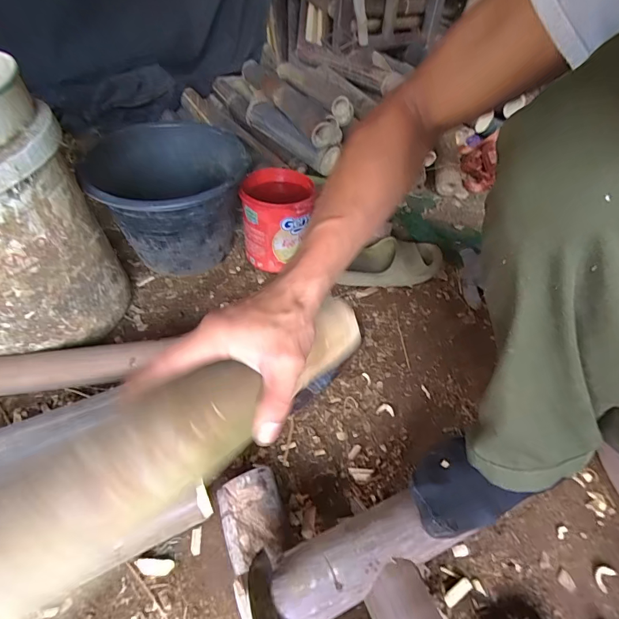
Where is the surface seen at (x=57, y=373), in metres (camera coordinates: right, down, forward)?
(-0.362, 0.092, 0.551)

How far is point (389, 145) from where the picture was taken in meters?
0.352

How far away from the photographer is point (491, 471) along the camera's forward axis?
15.25 inches

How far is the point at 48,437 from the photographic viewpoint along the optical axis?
46.9 centimetres

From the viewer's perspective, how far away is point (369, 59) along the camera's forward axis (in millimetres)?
1487

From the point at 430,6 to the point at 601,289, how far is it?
2202 millimetres

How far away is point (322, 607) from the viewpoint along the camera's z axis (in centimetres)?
34.8

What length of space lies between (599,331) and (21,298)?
24.72 inches

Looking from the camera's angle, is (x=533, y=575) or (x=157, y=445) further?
(x=533, y=575)

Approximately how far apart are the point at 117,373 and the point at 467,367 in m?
0.559

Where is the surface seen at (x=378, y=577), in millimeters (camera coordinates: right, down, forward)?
(67, 259, 370)

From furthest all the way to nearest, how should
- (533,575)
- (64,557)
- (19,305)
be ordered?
1. (19,305)
2. (533,575)
3. (64,557)

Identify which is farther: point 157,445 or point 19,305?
point 19,305

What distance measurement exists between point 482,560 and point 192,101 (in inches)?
44.97

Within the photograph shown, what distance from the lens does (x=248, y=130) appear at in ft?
3.285

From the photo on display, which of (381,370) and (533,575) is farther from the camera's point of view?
(381,370)

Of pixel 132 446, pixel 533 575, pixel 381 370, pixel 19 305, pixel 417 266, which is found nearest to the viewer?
pixel 132 446

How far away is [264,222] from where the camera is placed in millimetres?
692

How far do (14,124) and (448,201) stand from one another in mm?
898

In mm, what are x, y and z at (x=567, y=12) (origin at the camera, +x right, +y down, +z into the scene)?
(149, -172, 222)

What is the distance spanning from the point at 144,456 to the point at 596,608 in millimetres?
541

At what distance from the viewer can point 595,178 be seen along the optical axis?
0.561ft

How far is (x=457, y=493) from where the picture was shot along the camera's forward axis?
0.403 m
